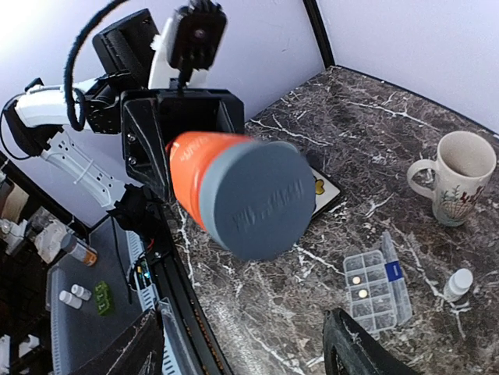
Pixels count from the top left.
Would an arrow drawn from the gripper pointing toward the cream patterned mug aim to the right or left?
Right.
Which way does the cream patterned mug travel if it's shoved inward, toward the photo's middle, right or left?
Left.
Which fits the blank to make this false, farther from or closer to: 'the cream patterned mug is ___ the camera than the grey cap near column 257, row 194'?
Closer to.
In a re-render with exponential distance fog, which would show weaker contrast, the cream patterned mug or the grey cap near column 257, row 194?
The cream patterned mug.
